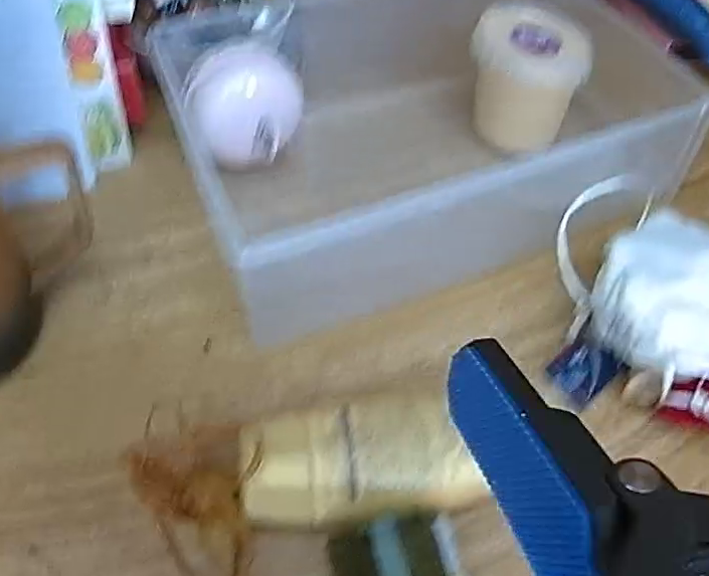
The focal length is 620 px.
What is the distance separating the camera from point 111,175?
318 mm

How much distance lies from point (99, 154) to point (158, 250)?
0.239ft

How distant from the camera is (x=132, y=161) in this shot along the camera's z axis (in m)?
0.325

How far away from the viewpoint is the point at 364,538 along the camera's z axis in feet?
0.602

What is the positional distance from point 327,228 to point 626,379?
158mm

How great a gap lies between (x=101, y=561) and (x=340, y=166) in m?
0.232

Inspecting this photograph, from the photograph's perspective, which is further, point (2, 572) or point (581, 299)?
point (581, 299)

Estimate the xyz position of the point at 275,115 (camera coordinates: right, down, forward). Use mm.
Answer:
(-38, -85, 296)

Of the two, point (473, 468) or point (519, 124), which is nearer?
point (473, 468)

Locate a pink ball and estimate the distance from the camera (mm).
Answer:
(245,109), 287 mm

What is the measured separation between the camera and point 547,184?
253 mm

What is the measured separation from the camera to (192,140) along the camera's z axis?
23.0 cm

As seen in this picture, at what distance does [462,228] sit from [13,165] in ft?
0.577

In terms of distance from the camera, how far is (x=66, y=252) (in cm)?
24.1

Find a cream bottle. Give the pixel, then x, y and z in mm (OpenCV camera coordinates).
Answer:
[359, 465], at (4, 62, 212)

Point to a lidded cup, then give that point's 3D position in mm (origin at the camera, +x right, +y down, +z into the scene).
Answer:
(525,73), at (91, -103, 293)

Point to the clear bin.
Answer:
(409, 249)

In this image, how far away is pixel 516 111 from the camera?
0.316 metres

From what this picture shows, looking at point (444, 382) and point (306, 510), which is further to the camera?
point (444, 382)

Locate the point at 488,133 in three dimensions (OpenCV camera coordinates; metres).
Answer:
(0.079, -0.085, 0.343)

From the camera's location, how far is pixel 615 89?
33.8cm
